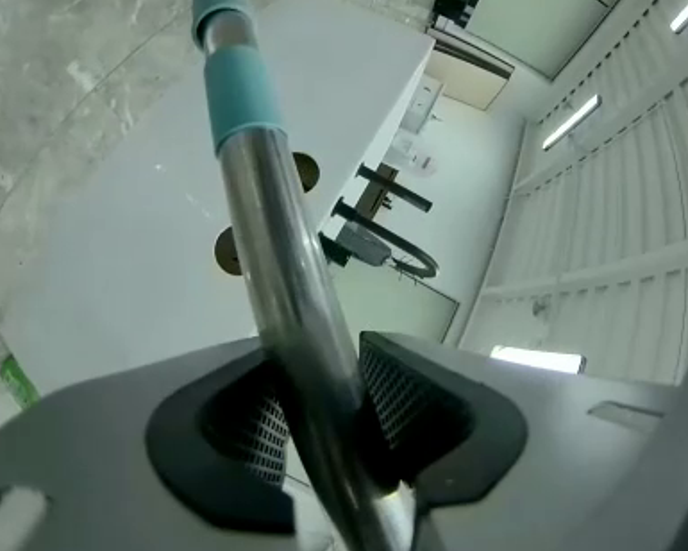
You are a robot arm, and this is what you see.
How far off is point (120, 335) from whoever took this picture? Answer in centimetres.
47.3 centimetres.
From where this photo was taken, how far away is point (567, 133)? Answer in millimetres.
2908 millimetres.
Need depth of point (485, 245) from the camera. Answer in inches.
163.5 inches.
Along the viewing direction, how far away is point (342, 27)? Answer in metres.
0.609 metres.
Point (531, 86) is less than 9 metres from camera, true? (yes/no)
Yes.
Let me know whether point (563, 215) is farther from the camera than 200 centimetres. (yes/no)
Yes.
